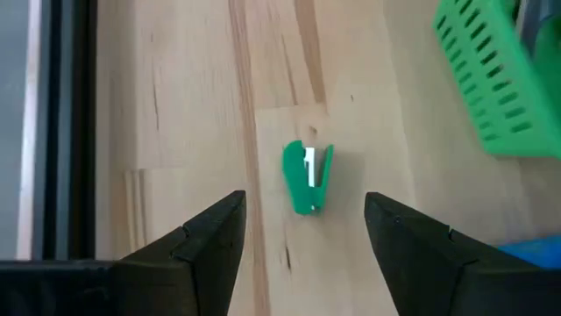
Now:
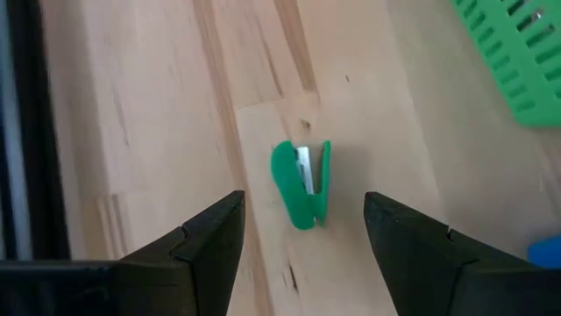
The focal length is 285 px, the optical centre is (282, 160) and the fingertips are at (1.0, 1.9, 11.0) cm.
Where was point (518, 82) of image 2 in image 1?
[486, 118]
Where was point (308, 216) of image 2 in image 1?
[307, 204]
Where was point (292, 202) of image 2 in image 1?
[295, 191]
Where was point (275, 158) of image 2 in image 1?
[286, 153]
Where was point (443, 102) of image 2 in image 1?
[428, 126]
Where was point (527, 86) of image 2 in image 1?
[492, 121]
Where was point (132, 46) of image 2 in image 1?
[173, 46]
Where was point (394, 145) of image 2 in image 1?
[385, 155]
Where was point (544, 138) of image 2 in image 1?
[504, 165]
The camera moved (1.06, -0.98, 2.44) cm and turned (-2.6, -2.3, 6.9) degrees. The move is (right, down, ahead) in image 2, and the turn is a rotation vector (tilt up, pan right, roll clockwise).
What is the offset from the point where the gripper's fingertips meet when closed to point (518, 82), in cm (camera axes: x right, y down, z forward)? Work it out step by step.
Same point in image 1: (486, 118)
Lens distortion: small
Without the rotation = (486, 118) rotated by (2.6, 2.3, -6.9) degrees = (498, 77)
Disparity in x = 498 − 518 = -20 px
Pixels from centre = 498 − 282 = 216 px
Depth = (focal length × move right − pixels from centre × move ahead) ÷ disparity = (285 × 1.06 − 216 × 2.44) ÷ (-20) = (302.1 − 527.04) ÷ (-20) = -224.94 ÷ (-20) = 11.2 cm
Right of the camera = (x − centre x) × depth ÷ focal length = (518 − 282) × 11.2 ÷ 285 = 9.3 cm
Down from the camera = (y − centre y) × depth ÷ focal length = (82 − 160) × 11.2 ÷ 285 = -3.1 cm
Offset = (right, down, depth) − fingertips = (9.3, -3.1, 11.2) − (1.0, 1.9, 11.0) = (8.3, -5.0, 0.2) cm
Between the fingers? no
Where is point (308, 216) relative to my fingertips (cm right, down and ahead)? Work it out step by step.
Same point in image 1: (307, 204)
Lens distortion: small
Without the rotation = (307, 204) rotated by (2.6, 2.3, -6.9) degrees = (323, 187)
Disparity in y = 187 − 216 = -29 px
Pixels from centre = 187 − 160 = 27 px
Depth = (focal length × move down − pixels from centre × move ahead) ÷ disparity = (285 × (-0.98) − 27 × 2.44) ÷ (-29) = (-279.3 − 65.88) ÷ (-29) = -345.18 ÷ (-29) = 11.9 cm
Right of the camera = (x − centre x) × depth ÷ focal length = (308 − 282) × 11.9 ÷ 285 = 1.1 cm
Down from the camera = (y − centre y) × depth ÷ focal length = (216 − 160) × 11.9 ÷ 285 = 2.3 cm
Offset = (right, down, depth) − fingertips = (1.1, 2.3, 11.9) − (1.0, 1.9, 11.0) = (0.1, 0.4, 0.9) cm
Between the fingers? maybe
